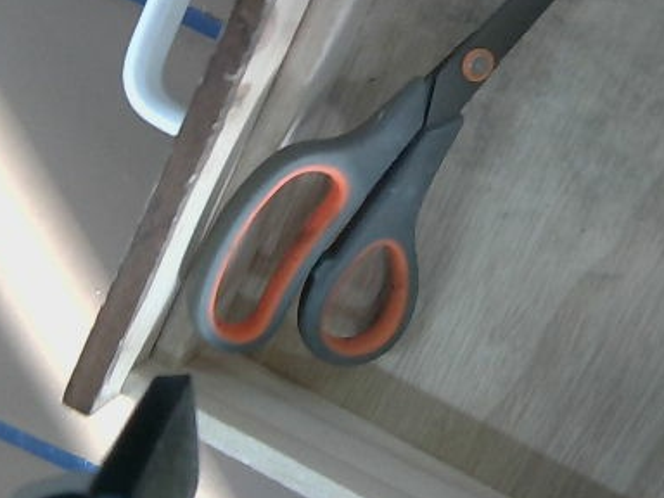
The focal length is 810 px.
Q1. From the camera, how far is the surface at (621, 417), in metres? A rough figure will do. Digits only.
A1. 0.28

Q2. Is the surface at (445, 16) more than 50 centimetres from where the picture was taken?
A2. Nope.

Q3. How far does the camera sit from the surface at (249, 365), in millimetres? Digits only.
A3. 287

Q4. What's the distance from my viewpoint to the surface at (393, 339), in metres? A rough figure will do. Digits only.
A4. 0.27

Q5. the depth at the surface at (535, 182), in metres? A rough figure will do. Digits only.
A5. 0.27

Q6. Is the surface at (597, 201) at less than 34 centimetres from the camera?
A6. Yep.

